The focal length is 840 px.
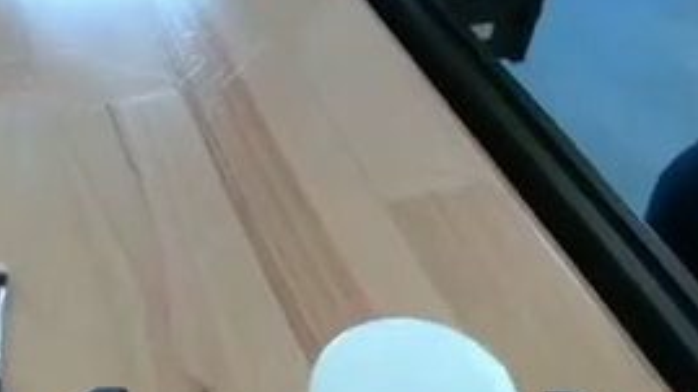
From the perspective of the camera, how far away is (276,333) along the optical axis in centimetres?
23.1

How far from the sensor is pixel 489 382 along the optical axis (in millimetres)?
106

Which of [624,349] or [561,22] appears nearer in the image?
[624,349]

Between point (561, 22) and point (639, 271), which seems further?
point (561, 22)

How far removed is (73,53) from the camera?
31.2 cm

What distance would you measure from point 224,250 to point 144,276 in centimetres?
2.6

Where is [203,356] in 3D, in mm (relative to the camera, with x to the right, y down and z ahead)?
(-39, 43, 221)

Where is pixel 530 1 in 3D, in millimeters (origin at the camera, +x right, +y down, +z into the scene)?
(126, -136, 630)

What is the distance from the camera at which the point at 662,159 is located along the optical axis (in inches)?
65.35

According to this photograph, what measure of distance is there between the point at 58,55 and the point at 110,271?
11.0 centimetres

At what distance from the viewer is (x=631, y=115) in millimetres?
1752

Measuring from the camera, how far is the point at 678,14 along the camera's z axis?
6.827ft

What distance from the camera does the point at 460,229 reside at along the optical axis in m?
0.273

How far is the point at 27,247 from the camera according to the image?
0.239 m

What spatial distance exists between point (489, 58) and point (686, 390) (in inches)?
5.91

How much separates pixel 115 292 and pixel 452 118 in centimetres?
14.4

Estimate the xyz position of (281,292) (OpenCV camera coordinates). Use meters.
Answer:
(-0.020, 0.028, 0.242)

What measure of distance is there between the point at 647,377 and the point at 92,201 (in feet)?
0.562

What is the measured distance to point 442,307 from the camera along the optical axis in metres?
0.248

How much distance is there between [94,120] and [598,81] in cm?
165.9
